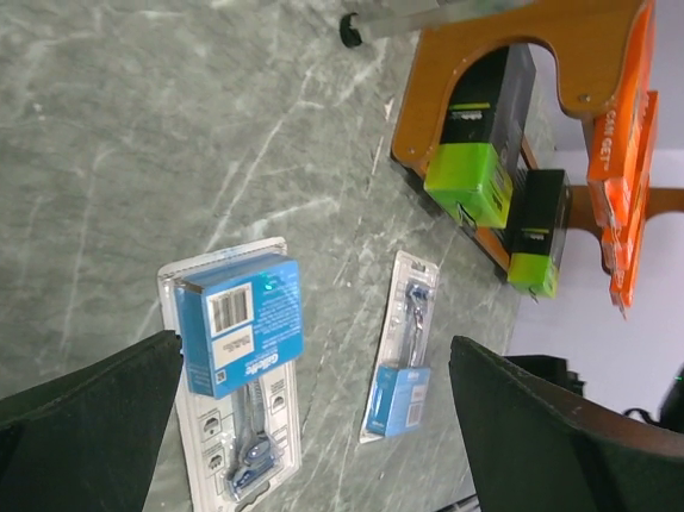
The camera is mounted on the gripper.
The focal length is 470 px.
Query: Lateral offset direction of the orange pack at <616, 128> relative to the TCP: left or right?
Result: right
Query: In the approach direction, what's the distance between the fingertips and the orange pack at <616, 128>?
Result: 0.227 meters
